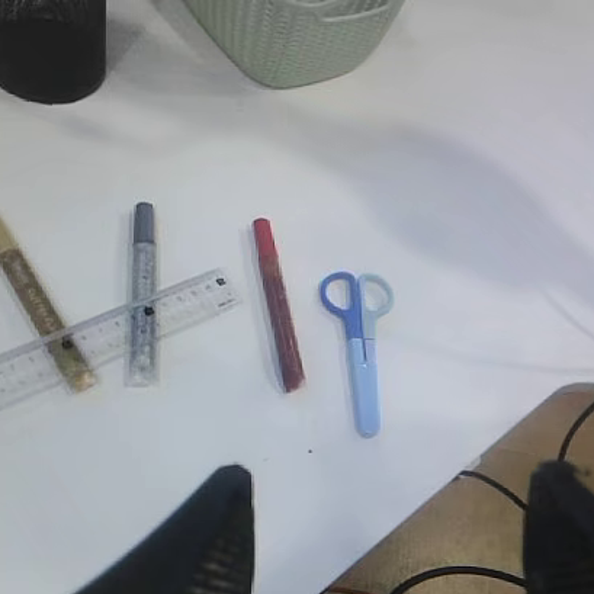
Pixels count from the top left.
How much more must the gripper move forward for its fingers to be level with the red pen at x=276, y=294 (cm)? 34.6cm in the pointing direction.
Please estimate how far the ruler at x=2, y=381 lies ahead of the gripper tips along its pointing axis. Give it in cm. Estimated 25.6cm.
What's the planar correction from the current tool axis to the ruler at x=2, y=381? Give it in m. Move the gripper 0.211m left and 0.098m down.
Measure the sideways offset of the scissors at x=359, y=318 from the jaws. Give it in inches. Should be 0.7in left.
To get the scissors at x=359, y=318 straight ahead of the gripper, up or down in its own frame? Move the gripper down.
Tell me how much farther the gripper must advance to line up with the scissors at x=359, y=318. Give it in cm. Roughly 35.7cm.
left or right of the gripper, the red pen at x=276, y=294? Left, I think.
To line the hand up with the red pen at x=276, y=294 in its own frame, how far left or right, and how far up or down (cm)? Go 7.2cm left and 7.7cm down.
